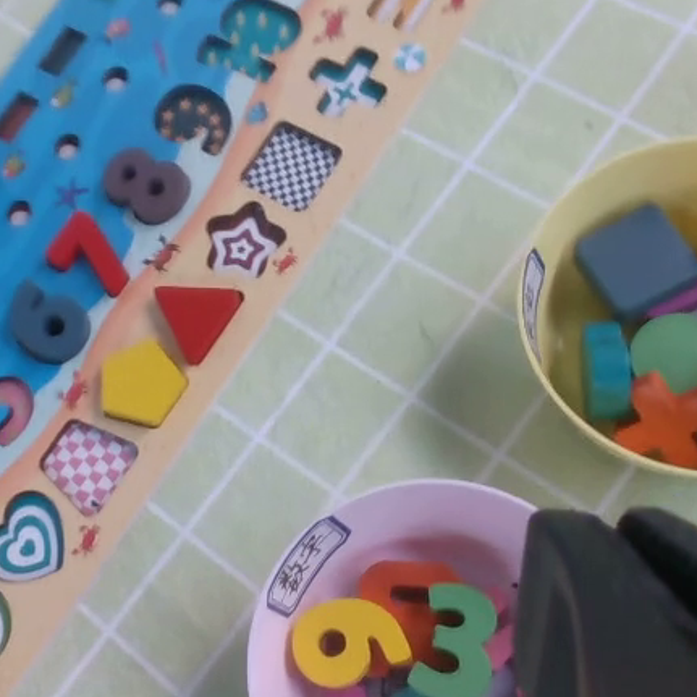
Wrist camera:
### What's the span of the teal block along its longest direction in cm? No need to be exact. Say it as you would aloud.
Three centimetres.

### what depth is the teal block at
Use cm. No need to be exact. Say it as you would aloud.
Thirty-four centimetres.

